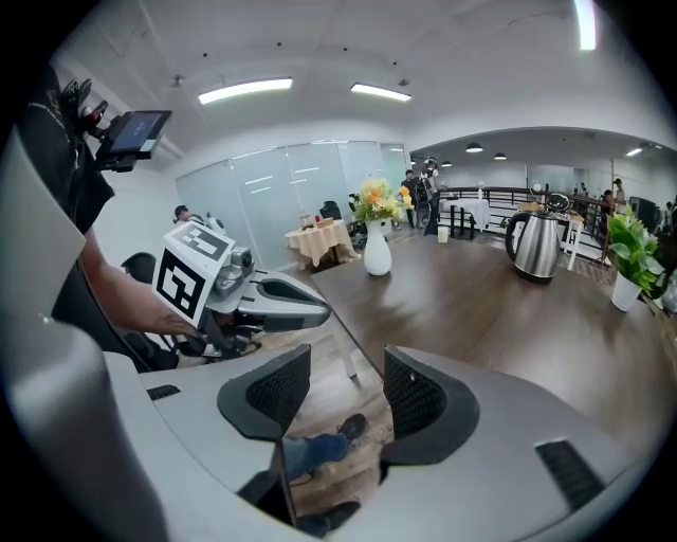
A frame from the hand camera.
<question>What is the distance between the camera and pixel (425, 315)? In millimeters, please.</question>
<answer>Approx. 347 millimeters.</answer>
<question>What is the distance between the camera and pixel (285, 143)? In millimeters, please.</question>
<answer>Approx. 2442 millimeters.</answer>
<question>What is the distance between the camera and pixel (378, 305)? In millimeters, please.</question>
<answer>Approx. 419 millimeters.</answer>
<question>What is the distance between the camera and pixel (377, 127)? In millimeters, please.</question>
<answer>Approx. 3006 millimeters.</answer>
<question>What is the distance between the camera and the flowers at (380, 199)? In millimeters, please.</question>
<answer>Approx. 437 millimeters.</answer>
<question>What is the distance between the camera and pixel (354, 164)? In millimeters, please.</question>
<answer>Approx. 3119 millimeters.</answer>
